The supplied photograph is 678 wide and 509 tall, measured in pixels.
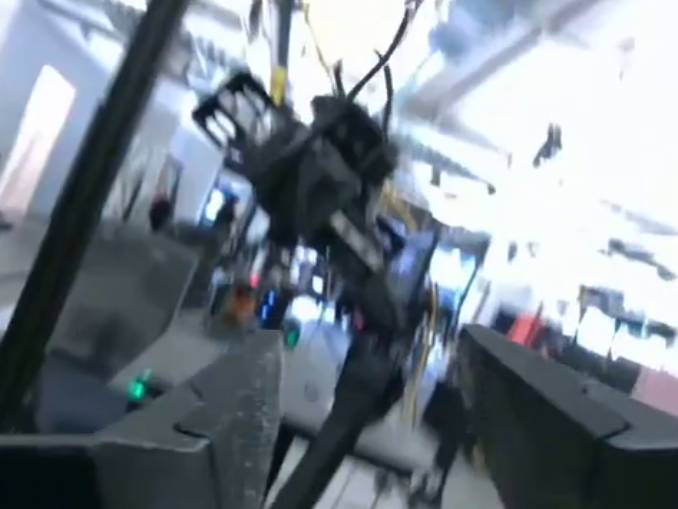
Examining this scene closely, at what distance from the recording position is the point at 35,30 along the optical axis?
3954 millimetres

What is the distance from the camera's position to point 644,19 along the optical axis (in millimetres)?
2623

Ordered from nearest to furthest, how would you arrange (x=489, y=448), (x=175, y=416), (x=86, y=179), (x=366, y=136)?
1. (x=175, y=416)
2. (x=489, y=448)
3. (x=366, y=136)
4. (x=86, y=179)

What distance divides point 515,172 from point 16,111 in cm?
458.6

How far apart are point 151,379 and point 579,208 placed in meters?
4.403

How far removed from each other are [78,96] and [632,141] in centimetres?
481.4

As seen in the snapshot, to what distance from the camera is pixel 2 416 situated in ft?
1.642

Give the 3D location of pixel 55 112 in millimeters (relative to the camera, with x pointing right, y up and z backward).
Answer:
(-2581, 1290, -4140)

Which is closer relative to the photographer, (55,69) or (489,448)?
(489,448)

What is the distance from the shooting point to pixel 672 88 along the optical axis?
9.549 feet

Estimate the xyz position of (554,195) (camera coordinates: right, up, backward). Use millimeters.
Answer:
(2061, 563, -4466)

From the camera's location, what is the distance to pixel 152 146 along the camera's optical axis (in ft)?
15.303

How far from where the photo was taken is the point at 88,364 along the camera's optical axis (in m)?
1.844

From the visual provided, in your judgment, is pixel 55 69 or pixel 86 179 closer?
pixel 86 179

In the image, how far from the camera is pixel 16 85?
392.8 centimetres

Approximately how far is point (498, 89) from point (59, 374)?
11.669 ft

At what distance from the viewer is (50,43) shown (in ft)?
13.364

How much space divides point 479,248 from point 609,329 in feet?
4.518

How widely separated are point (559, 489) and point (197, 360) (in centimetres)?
135.1

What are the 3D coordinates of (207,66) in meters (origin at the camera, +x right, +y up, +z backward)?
(-1.288, 1.831, -4.491)

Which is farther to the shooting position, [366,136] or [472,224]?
[472,224]

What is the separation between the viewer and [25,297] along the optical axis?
49.6 centimetres

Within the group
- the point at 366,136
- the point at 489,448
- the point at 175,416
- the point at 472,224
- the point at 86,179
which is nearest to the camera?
the point at 175,416
